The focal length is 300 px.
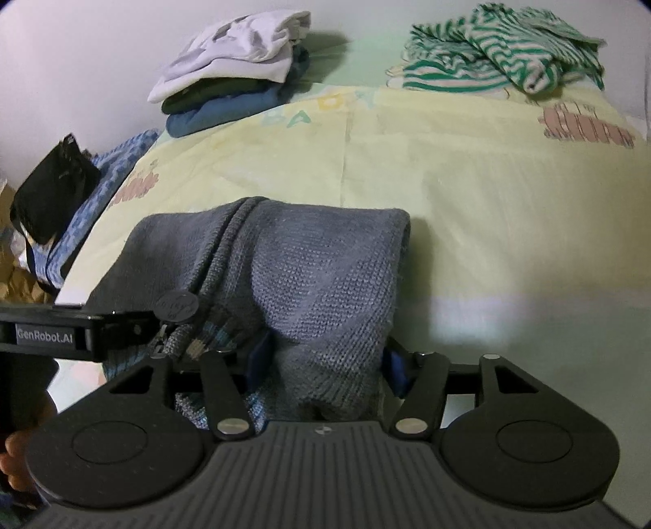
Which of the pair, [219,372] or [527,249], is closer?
[219,372]

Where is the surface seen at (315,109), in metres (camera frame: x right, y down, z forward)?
(-0.009, -0.192, 0.347)

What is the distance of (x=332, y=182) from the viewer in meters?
0.256

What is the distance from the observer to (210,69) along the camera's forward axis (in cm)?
34.0

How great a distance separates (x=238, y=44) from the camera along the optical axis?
0.345m

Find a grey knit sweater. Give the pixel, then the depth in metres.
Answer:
[317,276], 0.150 metres

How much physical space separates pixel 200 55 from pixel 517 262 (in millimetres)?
485

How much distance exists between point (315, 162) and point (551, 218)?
211mm

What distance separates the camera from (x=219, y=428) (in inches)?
2.20

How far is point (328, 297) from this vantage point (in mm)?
140

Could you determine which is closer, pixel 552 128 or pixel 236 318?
pixel 236 318

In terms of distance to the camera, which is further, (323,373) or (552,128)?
(552,128)

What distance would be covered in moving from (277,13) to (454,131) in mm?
357

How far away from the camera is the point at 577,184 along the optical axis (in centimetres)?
17.4

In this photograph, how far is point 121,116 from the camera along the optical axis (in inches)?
27.05

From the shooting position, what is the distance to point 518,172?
199 millimetres

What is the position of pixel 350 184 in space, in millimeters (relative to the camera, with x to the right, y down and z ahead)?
(23, -66, 248)

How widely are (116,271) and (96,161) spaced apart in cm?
84.6
